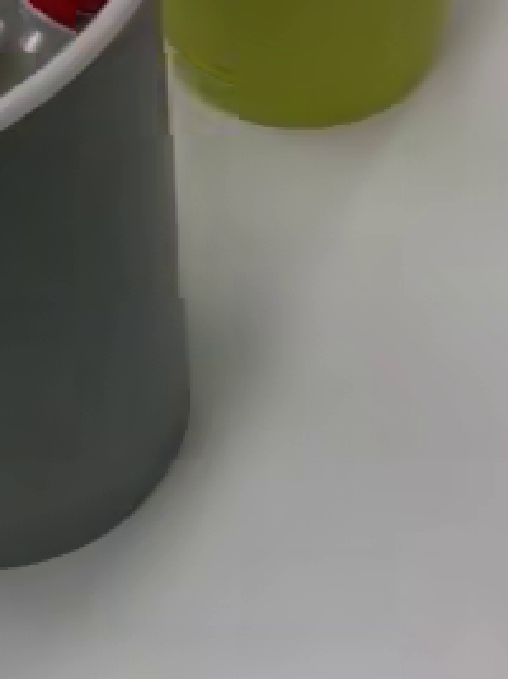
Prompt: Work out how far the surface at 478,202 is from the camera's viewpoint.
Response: 20.0 inches

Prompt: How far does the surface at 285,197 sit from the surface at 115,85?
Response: 10.5 inches

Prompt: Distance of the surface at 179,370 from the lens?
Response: 16.0 inches

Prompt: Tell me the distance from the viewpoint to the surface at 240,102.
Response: 21.5 inches

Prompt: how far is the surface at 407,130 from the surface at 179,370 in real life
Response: 8.4 inches

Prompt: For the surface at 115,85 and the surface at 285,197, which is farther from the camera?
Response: The surface at 285,197

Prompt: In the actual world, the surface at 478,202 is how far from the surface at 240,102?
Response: 5.4 inches

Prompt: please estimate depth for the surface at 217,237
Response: 20.0 inches

